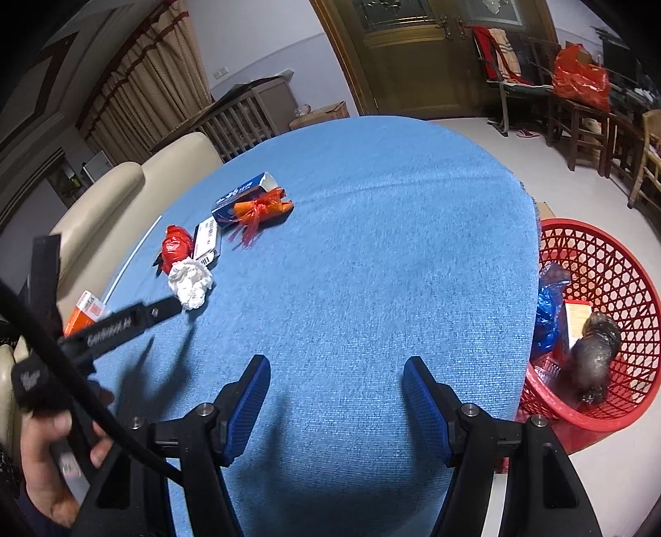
The distance from the camera to pixel x=425, y=488 is 9 centimeters.
The distance between the lens and pixel x=280, y=382 is 16 centimeters.
The depth of pixel x=356, y=348 is 16 centimeters.
Straight-line distance, pixel x=356, y=348 to pixel x=327, y=260: 9 centimeters.
From the camera's viewpoint, the farther of pixel x=148, y=138 and pixel x=327, y=260 is pixel x=148, y=138.
The distance from pixel x=322, y=255 to pixel x=425, y=488 is 19 centimeters.
